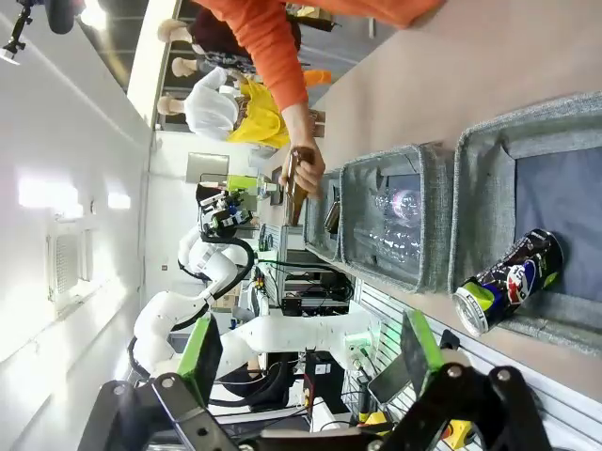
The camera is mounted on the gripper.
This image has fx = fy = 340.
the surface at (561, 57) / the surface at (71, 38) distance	3.21 meters
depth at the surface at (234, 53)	1.85 meters
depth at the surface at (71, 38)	2.06 meters
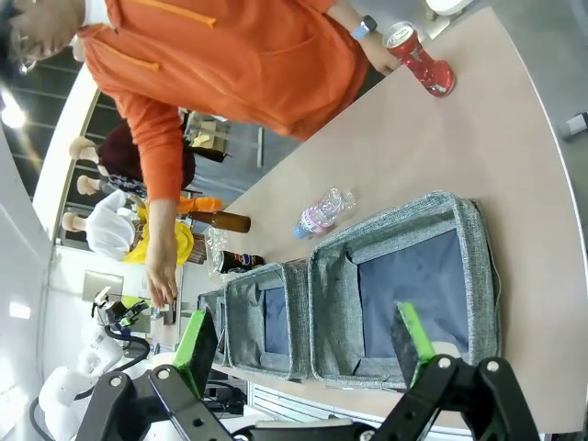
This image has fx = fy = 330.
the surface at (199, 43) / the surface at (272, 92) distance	0.19 meters
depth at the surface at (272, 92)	0.68 meters
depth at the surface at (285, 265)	0.60 meters
